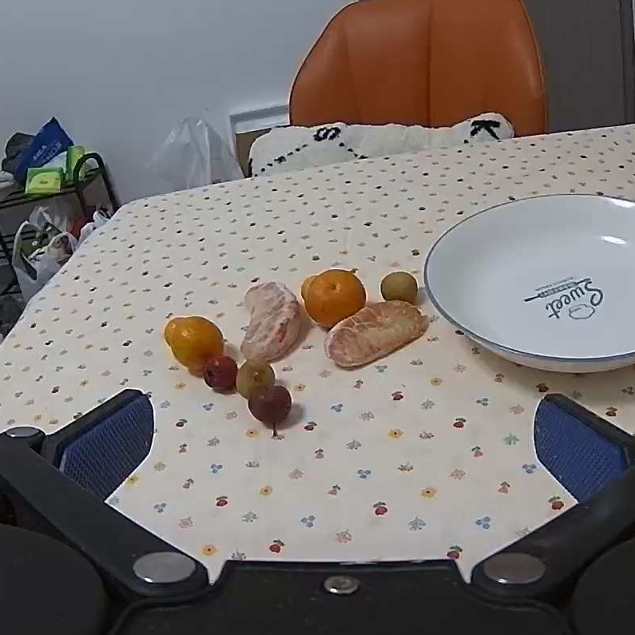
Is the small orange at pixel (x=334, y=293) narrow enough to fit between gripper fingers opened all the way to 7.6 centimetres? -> Yes
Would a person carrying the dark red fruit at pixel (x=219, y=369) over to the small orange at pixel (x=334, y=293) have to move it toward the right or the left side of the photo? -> Right
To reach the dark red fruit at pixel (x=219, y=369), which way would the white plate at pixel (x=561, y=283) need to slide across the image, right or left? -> Left
